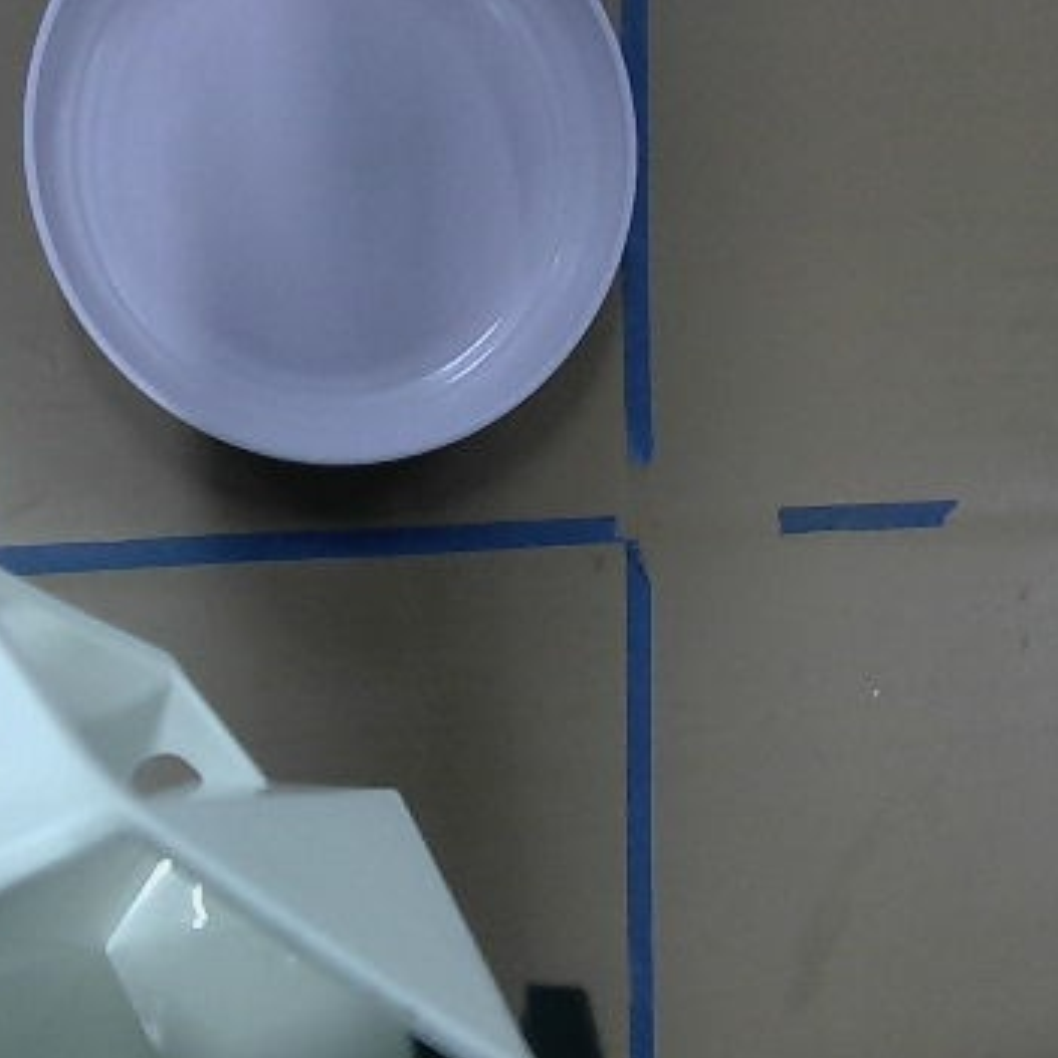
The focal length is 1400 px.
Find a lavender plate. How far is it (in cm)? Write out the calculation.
Pixel: (333, 137)
Endpoints: (22, 147), (637, 147)
Size in pixels = 637 - 22 = 615 px
True size ≈ 20.6 cm
Distance from the camera = focal length · true size / size in pixels = 1400 · 20.6 / 615 = 46.9 cm
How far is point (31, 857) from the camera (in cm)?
15.5
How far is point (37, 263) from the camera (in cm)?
45.1
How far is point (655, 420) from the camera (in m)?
0.52
